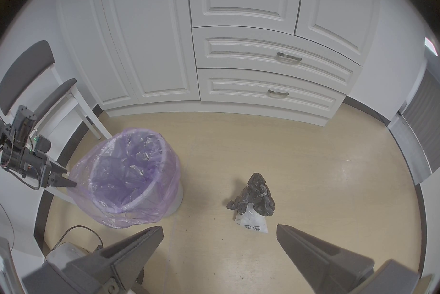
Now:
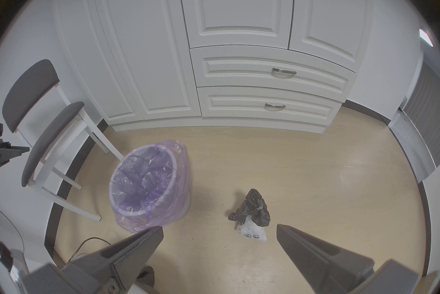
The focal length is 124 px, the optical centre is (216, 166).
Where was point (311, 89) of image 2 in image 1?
[316, 78]
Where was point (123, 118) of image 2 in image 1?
[118, 102]
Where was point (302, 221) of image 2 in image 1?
[305, 214]
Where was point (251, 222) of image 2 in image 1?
[252, 211]
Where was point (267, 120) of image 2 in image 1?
[268, 108]
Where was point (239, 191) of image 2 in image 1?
[238, 179]
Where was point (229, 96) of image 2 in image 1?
[230, 80]
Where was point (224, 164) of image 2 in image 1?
[223, 151]
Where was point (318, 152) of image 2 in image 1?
[320, 143]
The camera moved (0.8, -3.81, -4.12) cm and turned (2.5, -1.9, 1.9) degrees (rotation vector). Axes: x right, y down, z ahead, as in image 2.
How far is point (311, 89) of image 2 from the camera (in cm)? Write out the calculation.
Same point in image 1: (316, 78)
Lens distortion: too large to triangulate
Estimated depth ≈ 44.8 cm
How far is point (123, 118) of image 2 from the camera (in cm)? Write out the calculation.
Same point in image 1: (118, 102)
Lens distortion: too large to triangulate
Estimated depth ≈ 72.6 cm
